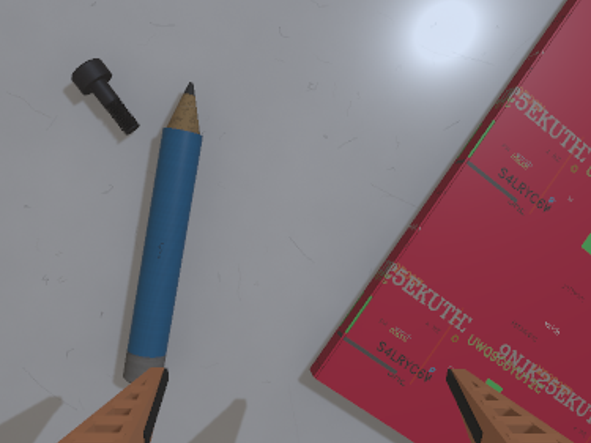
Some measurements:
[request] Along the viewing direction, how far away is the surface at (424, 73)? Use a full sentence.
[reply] From the lens, the surface at (424, 73) is about 252 mm away.
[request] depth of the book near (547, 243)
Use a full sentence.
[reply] The distance between the lens and the book near (547, 243) is 253 mm.
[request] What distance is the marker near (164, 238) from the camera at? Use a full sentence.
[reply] The distance between the lens and the marker near (164, 238) is 219 mm.
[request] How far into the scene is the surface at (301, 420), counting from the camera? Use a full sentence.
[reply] Relative to the camera, the surface at (301, 420) sits at a depth of 251 mm.
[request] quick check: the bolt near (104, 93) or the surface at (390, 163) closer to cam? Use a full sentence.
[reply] In the comparison between the bolt near (104, 93) and the surface at (390, 163), the closer to the camera is the bolt near (104, 93).
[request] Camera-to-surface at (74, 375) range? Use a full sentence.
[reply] The surface at (74, 375) lies at roughly 233 mm from the camera.
